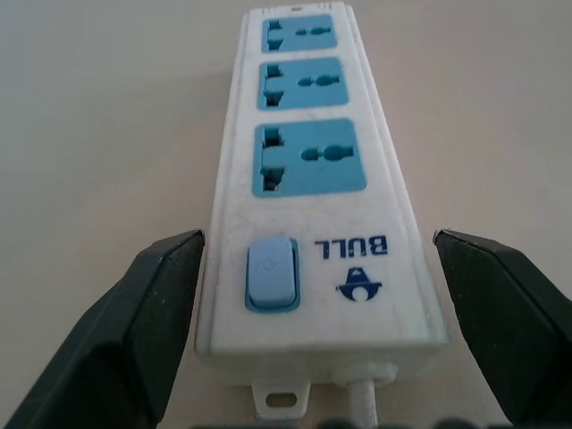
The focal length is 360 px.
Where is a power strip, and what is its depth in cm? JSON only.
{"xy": [318, 292], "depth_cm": 7.8}
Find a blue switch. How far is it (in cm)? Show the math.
Position in the image: (273, 283)
Edge pixels: (272, 237), (272, 311)
Apparent size = 311 - 237 = 74 px
Physical size ≈ 1.7 cm
Distance from the camera = focal length × physical size / apparent size = 360 × 1.7 / 74 = 8.3 cm
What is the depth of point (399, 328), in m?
0.073
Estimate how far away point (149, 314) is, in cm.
6.8
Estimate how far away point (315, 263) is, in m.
0.082
